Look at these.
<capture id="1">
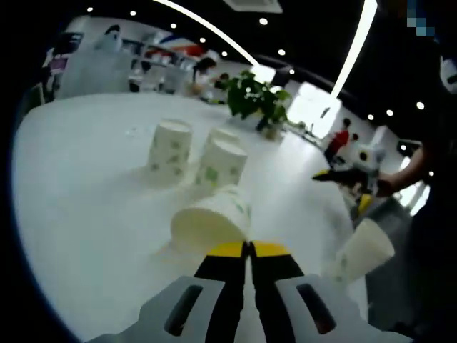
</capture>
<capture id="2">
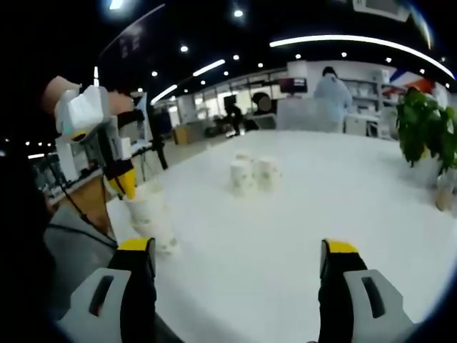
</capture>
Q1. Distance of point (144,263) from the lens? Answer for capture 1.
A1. 106 millimetres

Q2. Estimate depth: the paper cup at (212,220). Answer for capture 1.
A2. 114 millimetres

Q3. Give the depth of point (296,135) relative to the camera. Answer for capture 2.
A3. 904 millimetres

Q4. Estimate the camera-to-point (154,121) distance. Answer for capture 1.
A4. 396 millimetres

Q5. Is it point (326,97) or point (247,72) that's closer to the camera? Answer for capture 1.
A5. point (247,72)

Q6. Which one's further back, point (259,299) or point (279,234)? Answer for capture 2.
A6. point (279,234)

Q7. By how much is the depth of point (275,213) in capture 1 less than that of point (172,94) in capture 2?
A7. 4515 millimetres

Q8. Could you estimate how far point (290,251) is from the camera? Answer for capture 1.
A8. 202 millimetres

